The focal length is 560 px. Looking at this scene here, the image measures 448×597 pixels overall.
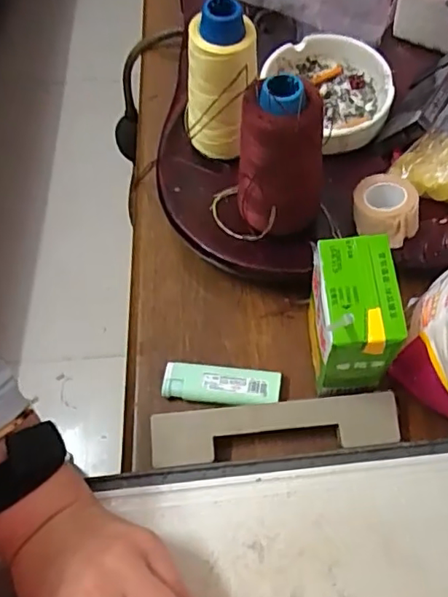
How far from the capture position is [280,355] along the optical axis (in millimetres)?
400

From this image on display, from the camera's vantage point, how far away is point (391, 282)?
0.30 meters

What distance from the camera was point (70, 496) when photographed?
0.33 metres

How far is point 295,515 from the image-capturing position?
338 millimetres

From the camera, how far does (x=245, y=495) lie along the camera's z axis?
0.35m

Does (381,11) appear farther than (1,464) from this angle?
Yes

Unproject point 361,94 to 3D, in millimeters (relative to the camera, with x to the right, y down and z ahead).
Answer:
(112, -165, 444)

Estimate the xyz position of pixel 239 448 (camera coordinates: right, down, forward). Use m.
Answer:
(0.011, 0.095, 0.359)

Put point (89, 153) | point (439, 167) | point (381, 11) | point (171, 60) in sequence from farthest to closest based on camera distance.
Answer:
1. point (89, 153)
2. point (171, 60)
3. point (381, 11)
4. point (439, 167)

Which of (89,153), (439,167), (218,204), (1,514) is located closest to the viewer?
(1,514)

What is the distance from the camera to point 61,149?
4.163 feet

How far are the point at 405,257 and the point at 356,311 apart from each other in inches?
4.28

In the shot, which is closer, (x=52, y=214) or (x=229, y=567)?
(x=229, y=567)

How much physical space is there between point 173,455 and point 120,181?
1.01 metres

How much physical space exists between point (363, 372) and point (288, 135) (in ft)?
0.48

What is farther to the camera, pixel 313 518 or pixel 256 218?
pixel 256 218

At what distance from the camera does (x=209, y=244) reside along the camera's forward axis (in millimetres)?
400

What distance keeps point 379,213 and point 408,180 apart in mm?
43

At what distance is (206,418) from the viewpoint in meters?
0.36

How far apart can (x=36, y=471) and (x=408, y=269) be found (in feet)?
0.88

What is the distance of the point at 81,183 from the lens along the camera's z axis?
4.304ft

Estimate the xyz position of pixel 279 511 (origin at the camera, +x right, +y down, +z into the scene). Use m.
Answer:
(0.034, 0.129, 0.340)

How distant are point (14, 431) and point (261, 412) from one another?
0.466ft
